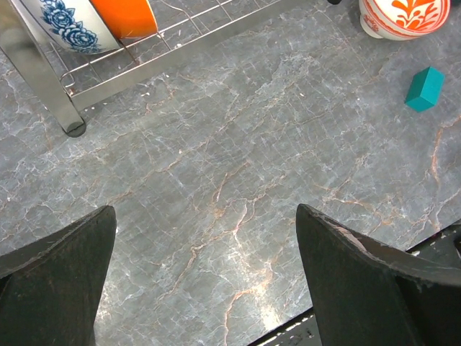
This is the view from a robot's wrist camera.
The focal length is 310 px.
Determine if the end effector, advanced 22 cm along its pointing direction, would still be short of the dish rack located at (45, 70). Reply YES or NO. NO
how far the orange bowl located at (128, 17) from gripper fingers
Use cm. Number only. 18.4
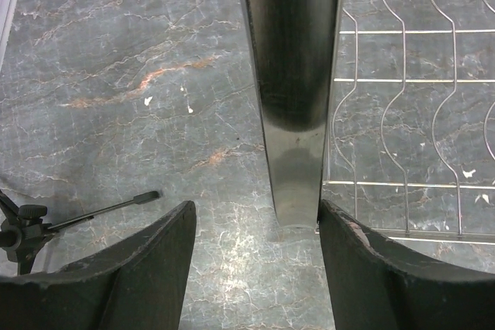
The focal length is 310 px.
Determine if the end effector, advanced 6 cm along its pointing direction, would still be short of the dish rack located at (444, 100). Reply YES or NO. YES
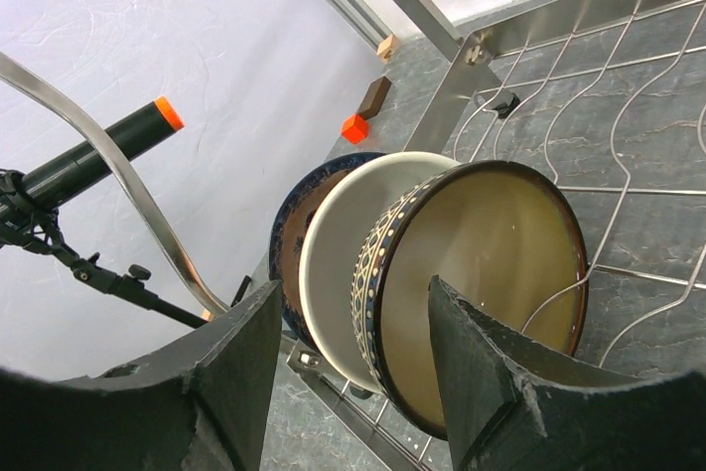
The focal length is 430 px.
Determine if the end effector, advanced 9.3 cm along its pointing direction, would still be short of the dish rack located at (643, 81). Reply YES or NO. YES
